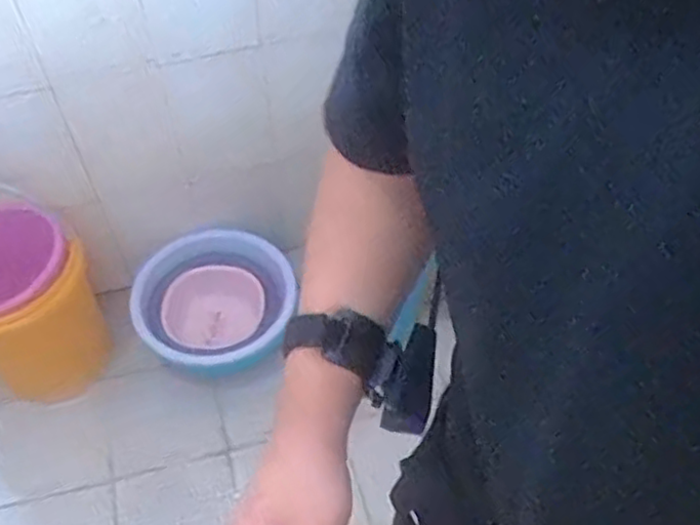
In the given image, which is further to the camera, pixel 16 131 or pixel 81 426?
pixel 81 426

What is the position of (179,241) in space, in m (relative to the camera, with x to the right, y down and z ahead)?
(-0.381, -0.047, 1.559)

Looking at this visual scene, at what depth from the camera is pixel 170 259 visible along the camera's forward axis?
1549mm

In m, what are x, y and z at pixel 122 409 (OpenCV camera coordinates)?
(-0.489, 0.316, 1.470)

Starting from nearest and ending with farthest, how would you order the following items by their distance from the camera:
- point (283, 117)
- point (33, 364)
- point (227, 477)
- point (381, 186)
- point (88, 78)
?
point (381, 186) < point (88, 78) < point (227, 477) < point (283, 117) < point (33, 364)

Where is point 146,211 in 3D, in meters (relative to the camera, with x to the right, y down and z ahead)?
(-0.473, -0.118, 1.613)

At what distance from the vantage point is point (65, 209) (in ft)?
4.615

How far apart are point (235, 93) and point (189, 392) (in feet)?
2.098

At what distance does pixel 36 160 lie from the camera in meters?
1.347

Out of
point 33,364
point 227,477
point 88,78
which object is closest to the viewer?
point 88,78

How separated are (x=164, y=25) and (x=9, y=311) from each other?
22.60 inches

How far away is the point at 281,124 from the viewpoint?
1.555m

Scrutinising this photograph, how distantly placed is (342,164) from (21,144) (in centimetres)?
103.8

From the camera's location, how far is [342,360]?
1.427 feet

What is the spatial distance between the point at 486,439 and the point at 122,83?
1.072m

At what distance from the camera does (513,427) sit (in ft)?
1.546

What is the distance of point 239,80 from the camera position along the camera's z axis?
142.1 centimetres

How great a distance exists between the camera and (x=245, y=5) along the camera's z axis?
1.308 metres

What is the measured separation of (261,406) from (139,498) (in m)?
0.308

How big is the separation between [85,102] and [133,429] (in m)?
0.670

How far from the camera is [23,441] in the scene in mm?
1415

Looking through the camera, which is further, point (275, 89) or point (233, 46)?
point (275, 89)
